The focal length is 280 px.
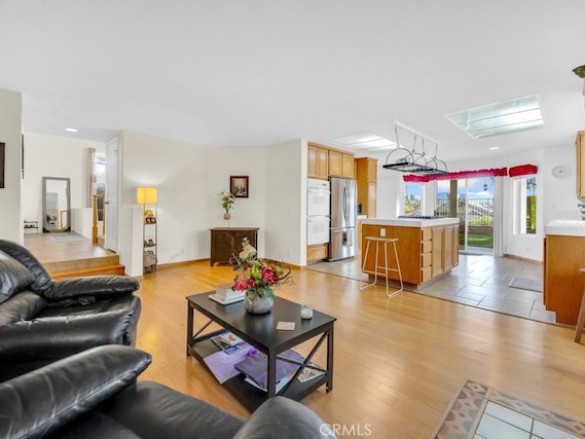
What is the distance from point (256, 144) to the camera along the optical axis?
18.9 ft

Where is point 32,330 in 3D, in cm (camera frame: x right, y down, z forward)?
(-122, 52, 127)

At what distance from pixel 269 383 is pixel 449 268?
4443 mm

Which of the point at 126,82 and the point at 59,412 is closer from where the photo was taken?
the point at 59,412

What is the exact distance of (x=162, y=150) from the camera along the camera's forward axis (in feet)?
16.8

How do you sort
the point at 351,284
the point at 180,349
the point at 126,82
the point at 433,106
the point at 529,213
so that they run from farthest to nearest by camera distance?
the point at 529,213, the point at 351,284, the point at 433,106, the point at 126,82, the point at 180,349

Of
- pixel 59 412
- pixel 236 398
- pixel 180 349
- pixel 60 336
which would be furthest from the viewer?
pixel 180 349

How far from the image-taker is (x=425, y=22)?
2.03m

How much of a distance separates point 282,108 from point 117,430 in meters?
3.55

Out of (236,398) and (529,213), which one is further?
(529,213)

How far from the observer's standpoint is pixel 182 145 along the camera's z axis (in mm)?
5394

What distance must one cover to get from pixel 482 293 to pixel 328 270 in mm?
2251

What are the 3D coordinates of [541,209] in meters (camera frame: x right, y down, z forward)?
(5.13, -0.21, 6.19)

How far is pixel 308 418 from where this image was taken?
760mm

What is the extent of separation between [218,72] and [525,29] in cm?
244

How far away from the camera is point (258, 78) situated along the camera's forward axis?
283 centimetres

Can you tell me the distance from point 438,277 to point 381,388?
331 centimetres

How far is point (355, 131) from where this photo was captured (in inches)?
186

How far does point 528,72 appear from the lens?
278 cm

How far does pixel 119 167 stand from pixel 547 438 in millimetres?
5654

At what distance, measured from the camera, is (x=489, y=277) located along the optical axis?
4.89 meters

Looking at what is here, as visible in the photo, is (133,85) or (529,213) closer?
(133,85)

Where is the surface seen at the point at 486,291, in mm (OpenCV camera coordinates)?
(2653, 989, 4061)
